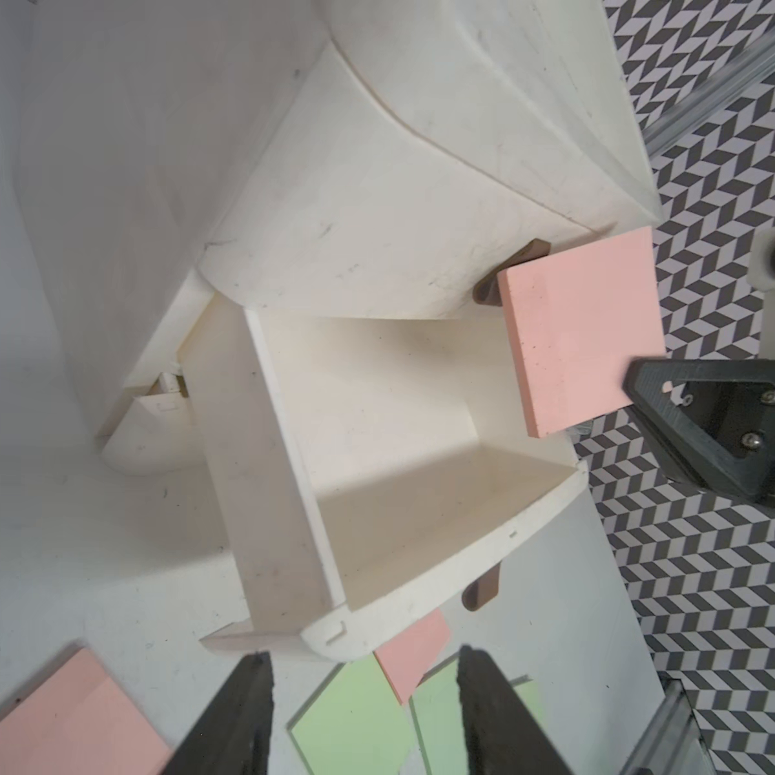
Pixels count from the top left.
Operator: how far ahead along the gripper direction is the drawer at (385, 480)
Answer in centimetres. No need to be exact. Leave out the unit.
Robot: 17
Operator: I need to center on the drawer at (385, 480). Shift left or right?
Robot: right
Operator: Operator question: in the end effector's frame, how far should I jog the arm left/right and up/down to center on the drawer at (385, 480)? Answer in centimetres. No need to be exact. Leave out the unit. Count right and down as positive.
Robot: [2, 8]
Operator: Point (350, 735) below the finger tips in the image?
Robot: yes
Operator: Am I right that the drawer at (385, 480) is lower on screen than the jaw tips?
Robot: no
